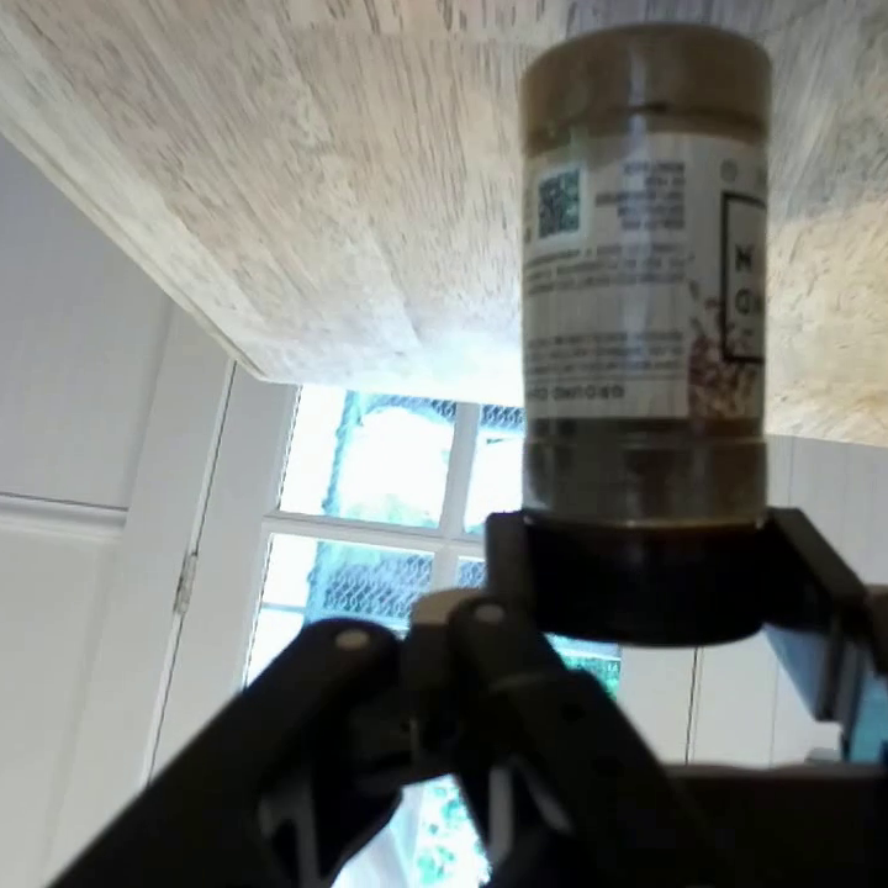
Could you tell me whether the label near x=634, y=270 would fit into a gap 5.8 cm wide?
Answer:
yes
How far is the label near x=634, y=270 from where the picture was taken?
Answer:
approximately 14.6 cm
